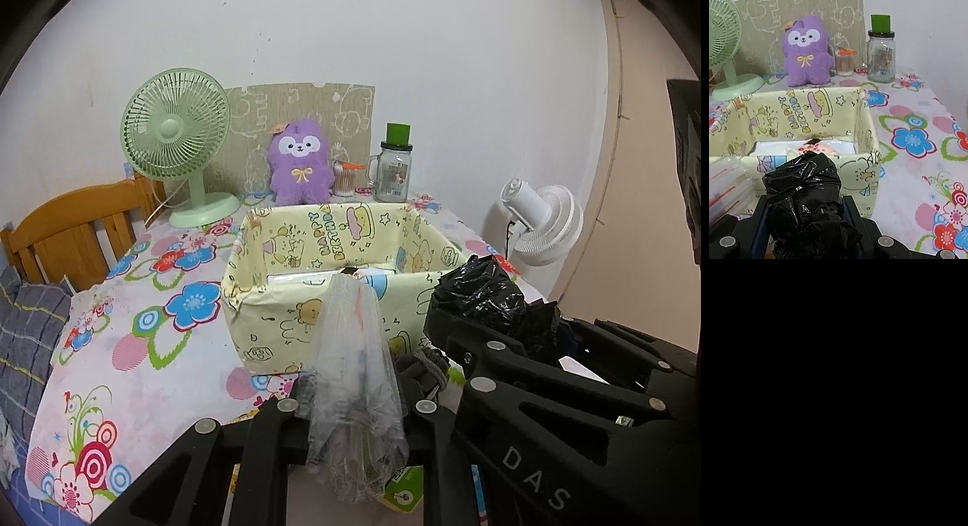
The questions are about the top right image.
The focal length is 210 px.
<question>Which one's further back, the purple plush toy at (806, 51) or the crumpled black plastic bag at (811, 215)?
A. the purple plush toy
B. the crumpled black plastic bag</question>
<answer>A. the purple plush toy</answer>
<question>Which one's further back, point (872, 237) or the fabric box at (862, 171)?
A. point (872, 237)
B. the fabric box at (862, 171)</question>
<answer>B. the fabric box at (862, 171)</answer>
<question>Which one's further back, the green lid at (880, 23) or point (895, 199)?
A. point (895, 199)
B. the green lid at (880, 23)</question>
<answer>B. the green lid at (880, 23)</answer>
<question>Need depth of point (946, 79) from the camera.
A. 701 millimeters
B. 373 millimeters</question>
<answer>A. 701 millimeters</answer>
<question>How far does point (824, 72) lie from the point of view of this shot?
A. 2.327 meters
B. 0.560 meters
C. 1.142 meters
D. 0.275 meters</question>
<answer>B. 0.560 meters</answer>
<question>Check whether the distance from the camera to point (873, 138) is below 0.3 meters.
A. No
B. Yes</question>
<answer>B. Yes</answer>
